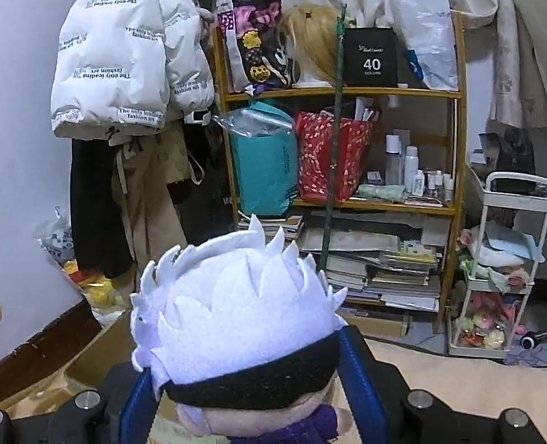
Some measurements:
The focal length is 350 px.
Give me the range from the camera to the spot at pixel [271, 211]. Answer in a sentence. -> Relative to the camera, the spot at pixel [271, 211] sits at a depth of 102.6 centimeters.
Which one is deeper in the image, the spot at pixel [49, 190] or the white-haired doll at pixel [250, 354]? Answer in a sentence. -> Out of the white-haired doll at pixel [250, 354] and the spot at pixel [49, 190], the one further from the camera is the spot at pixel [49, 190].
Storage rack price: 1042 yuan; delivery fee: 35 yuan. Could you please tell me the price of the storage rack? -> The storage rack is priced at 1042 yuan.
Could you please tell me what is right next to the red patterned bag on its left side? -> A teal bag
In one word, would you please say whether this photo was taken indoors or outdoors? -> Indoors
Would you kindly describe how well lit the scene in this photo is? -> The scene is fairly evenly lit and easy to see.
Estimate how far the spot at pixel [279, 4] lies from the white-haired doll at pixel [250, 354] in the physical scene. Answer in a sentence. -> In the real scene, the white-haired doll at pixel [250, 354] and the spot at pixel [279, 4] are separated by 102.9 centimeters, point to point.
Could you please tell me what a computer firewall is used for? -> Filtering network traffic
